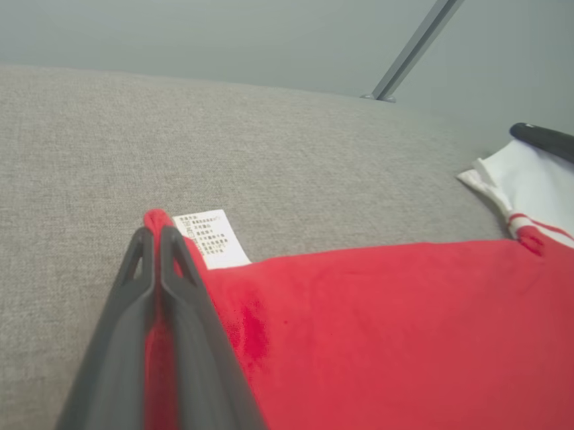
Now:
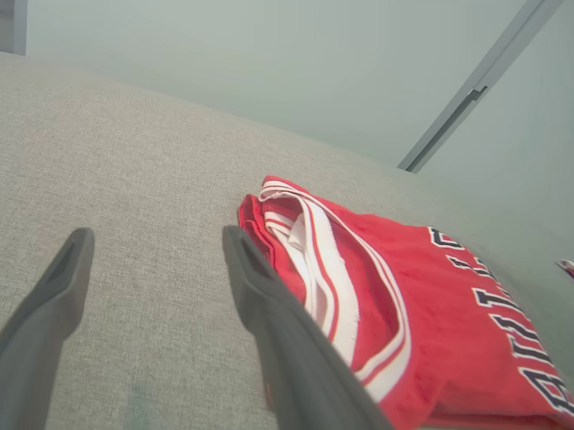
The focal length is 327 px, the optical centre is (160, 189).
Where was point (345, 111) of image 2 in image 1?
[323, 30]
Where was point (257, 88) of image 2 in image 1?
[209, 16]
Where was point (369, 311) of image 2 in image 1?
out of view
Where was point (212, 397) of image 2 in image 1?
out of view
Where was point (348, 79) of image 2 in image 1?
out of view
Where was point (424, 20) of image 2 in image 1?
out of view
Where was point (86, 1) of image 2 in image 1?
out of view
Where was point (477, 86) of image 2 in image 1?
out of view
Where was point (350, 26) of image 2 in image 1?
out of view
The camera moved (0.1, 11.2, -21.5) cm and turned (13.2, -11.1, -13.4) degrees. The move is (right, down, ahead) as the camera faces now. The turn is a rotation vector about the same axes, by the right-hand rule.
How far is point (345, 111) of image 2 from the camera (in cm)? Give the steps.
Match in image 1: (323, 30)
Lens distortion: small
With the camera's turn undone = (323, 30) rotated by (-13.2, 11.1, 13.4) degrees = (423, 151)
Shift in x = 423 − 345 = 78 px
Pixels from centre = 423 − 160 = 263 px
Depth = (focal length × move right − pixels from centre × move ahead) ÷ shift = (327 × 0.1 − 263 × (-21.5)) ÷ 78 = (32.7 − (-5654.5)) ÷ 78 = 5687.2 ÷ 78 = 72.9 cm
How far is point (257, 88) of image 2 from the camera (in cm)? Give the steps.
Match in image 1: (209, 16)
Lens distortion: small
With the camera's turn undone = (209, 16) rotated by (-13.2, 11.1, 13.4) degrees = (299, 118)
Shift in x = 299 − 257 = 42 px
Pixels from centre = 299 − 160 = 139 px
Depth = (focal length × move right − pixels from centre × move ahead) ÷ shift = (327 × 0.1 − 139 × (-21.5)) ÷ 42 = (32.7 − (-2988.5)) ÷ 42 = 3021.2 ÷ 42 = 71.9 cm
